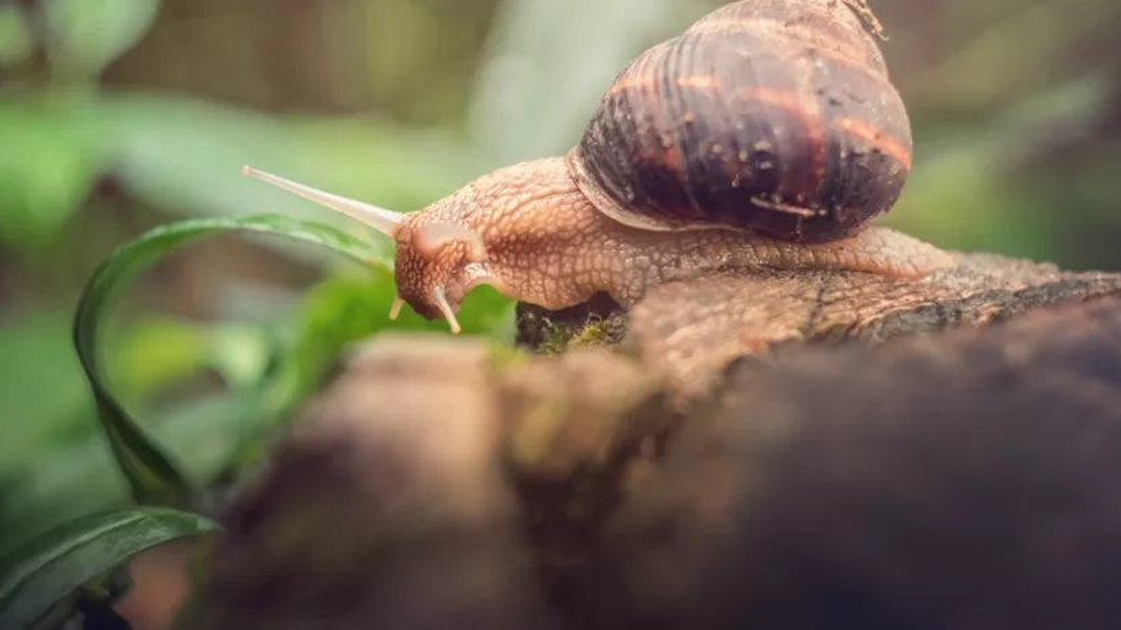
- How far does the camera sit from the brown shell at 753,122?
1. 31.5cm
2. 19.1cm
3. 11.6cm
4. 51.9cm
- 3.
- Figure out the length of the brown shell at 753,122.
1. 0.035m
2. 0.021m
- 1.
